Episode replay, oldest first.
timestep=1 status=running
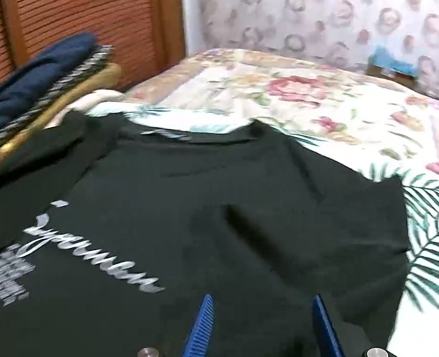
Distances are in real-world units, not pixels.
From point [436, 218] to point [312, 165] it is 12.4 cm.
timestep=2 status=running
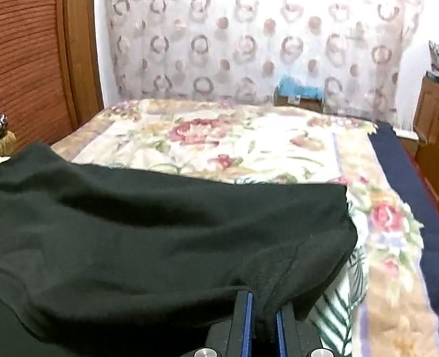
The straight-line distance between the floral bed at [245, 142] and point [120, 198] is 84.2 cm.
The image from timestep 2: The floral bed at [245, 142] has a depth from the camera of 106.0 cm.
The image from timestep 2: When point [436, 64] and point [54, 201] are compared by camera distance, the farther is point [436, 64].
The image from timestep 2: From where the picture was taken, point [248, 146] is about 102.5 cm away.
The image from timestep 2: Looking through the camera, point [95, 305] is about 15.7 cm away.
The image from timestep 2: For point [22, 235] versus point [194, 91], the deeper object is point [194, 91].
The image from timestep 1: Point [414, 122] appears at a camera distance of 86.2 cm.
